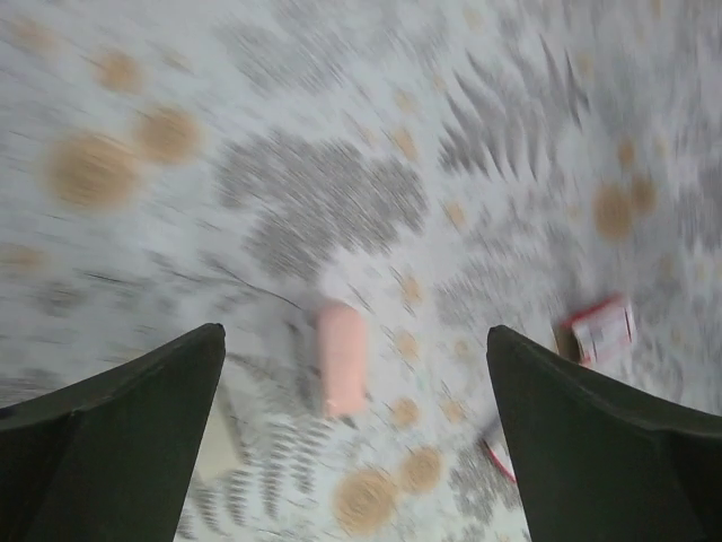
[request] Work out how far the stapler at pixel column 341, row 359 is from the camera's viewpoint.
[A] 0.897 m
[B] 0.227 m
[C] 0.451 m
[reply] [B] 0.227 m
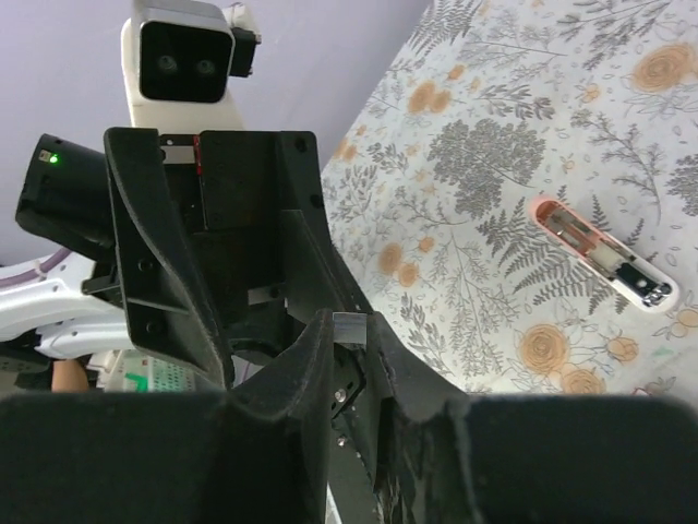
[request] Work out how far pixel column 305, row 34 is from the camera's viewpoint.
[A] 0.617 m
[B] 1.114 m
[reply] [A] 0.617 m
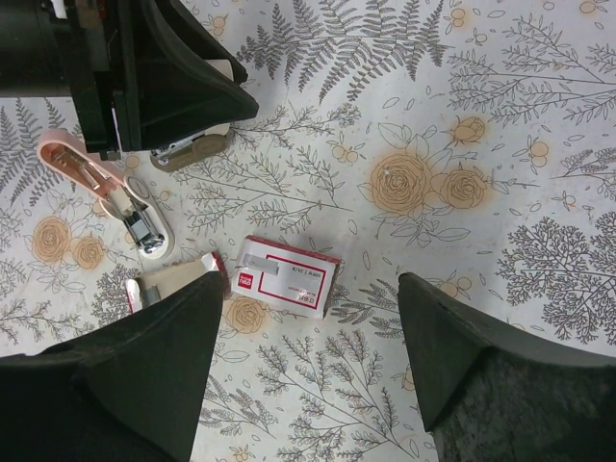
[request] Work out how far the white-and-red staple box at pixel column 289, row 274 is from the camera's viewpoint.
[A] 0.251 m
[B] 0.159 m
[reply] [A] 0.251 m
